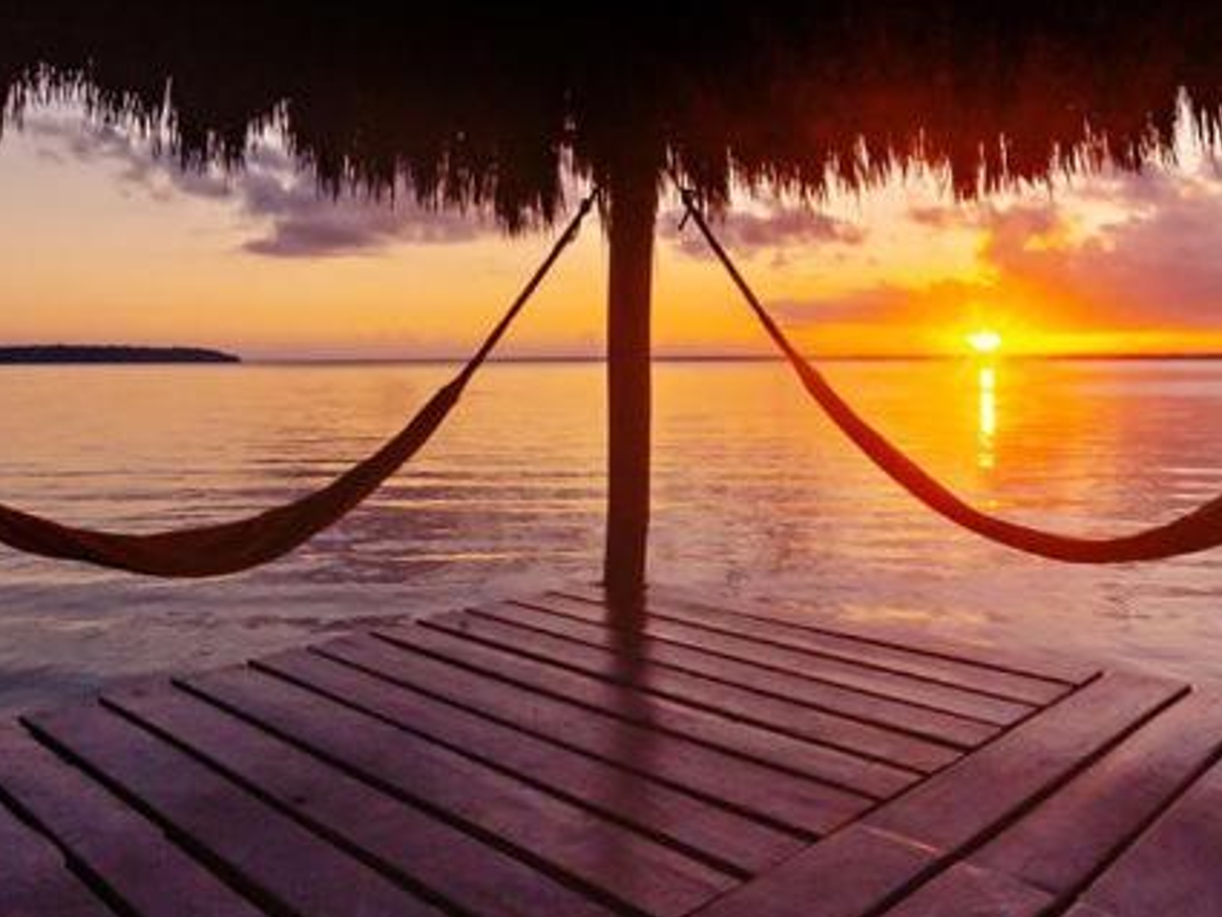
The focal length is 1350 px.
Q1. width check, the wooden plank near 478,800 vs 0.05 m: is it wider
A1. Yes

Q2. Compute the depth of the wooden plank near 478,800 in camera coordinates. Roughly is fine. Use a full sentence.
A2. The wooden plank near 478,800 has a depth from the camera of 3.1 m.

